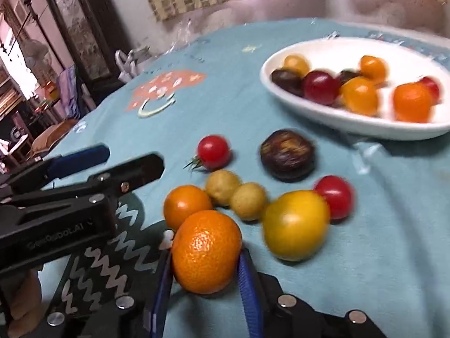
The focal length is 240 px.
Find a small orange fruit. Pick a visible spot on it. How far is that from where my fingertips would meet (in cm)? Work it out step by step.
Where the fingertips would meet: at (208, 261), depth ≈ 12.9 cm
Small orange fruit: at (186, 205), depth ≈ 15.7 cm
Ahead = object depth - fingertip depth = 15.7 - 12.9 = 2.8 cm
Right of the fingertips ≈ -1.5 cm
Down from the fingertips ≈ -3.0 cm
Distance = sqrt(ahead^2 + right^2 + down^2) = sqrt(2.8^2 + (-1.5)^2 + (-3.0)^2) = 4.4 cm
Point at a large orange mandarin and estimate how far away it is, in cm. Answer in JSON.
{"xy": [206, 251], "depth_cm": 10.9}
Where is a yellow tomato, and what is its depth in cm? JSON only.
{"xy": [295, 224], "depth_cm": 11.9}
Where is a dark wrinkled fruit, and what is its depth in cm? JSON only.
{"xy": [288, 154], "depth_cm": 16.6}
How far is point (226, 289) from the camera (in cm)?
13.4
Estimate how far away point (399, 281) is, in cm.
9.4
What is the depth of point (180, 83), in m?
0.353
